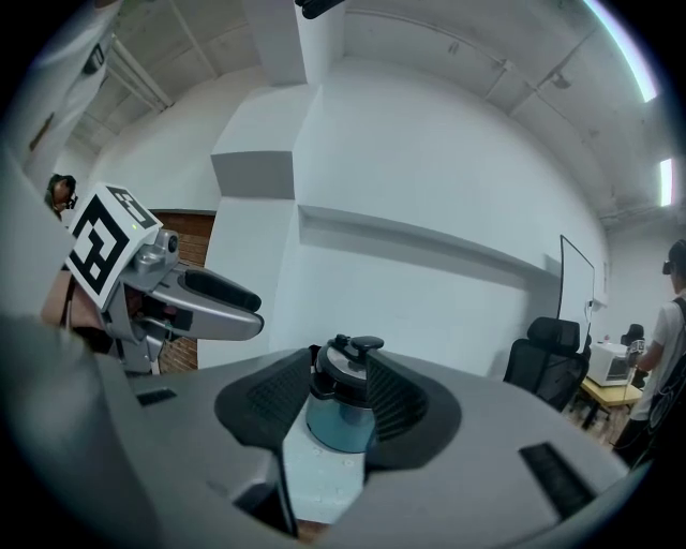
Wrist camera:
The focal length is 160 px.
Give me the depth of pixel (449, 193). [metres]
0.685 metres
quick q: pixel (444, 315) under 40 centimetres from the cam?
nope
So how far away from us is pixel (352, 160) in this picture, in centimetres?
68.3 centimetres
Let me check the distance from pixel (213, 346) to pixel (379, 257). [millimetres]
932 millimetres
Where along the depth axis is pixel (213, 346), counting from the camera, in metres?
0.602 metres
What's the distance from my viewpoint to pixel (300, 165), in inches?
23.5 inches
